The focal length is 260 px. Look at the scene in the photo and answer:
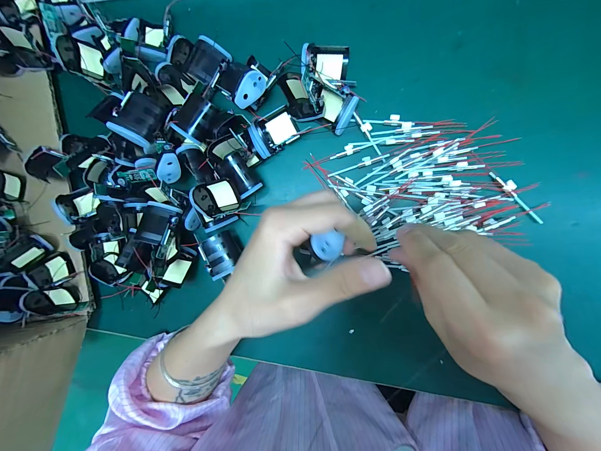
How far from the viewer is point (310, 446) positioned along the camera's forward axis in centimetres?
22.1

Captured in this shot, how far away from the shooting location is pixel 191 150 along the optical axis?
9.98 inches

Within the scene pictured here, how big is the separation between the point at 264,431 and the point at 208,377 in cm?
7.5

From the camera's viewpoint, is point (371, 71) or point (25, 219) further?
point (25, 219)

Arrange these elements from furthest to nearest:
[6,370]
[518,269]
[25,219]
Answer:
[25,219] → [6,370] → [518,269]

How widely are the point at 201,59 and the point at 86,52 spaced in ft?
0.457

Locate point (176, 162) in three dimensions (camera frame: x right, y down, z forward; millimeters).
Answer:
(-123, -63, 255)

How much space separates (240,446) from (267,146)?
289 millimetres

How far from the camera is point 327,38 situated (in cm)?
25.2

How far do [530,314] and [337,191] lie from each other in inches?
6.76

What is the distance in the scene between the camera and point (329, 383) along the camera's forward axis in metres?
0.286

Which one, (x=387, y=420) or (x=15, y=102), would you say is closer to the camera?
(x=387, y=420)

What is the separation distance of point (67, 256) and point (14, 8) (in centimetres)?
30.0

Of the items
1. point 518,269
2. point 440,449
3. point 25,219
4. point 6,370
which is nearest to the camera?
point 518,269

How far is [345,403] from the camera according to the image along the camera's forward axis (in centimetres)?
26.0

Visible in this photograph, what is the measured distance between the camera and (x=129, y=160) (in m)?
0.275

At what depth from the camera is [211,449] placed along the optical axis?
23.1 centimetres

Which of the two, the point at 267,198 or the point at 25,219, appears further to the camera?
the point at 25,219

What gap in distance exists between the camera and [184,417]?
0.235 meters

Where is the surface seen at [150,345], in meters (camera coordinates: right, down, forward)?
(-0.162, 0.129, 0.277)

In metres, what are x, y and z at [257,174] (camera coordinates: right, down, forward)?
(-0.044, -0.053, 0.264)

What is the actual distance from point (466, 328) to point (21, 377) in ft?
1.262

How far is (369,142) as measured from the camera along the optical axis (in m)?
0.246
